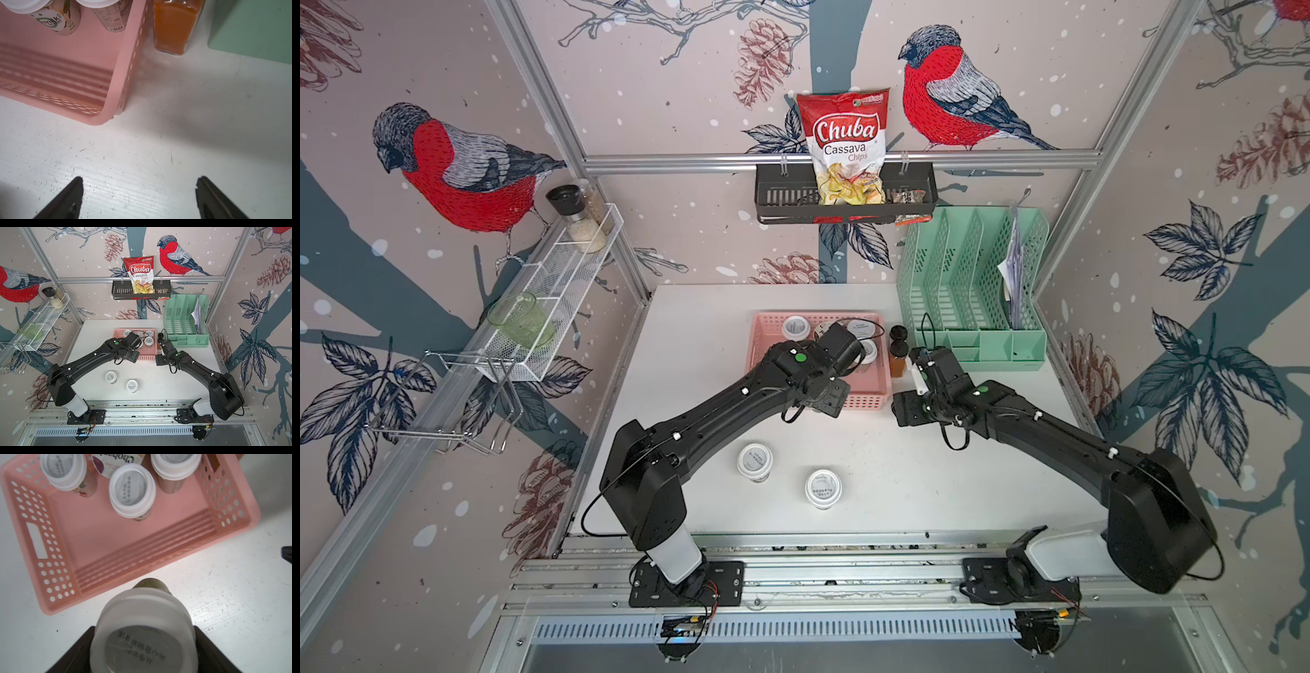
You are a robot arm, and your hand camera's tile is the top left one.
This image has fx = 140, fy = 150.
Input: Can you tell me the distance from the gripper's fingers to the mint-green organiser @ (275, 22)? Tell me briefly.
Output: 17.1 cm from the fingertips.
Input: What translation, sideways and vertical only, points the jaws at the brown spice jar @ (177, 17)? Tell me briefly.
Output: Slide 3.3 cm to the right and 9.5 cm up.
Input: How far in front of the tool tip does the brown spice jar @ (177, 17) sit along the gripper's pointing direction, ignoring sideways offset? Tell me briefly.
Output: Estimated 8.2 cm.
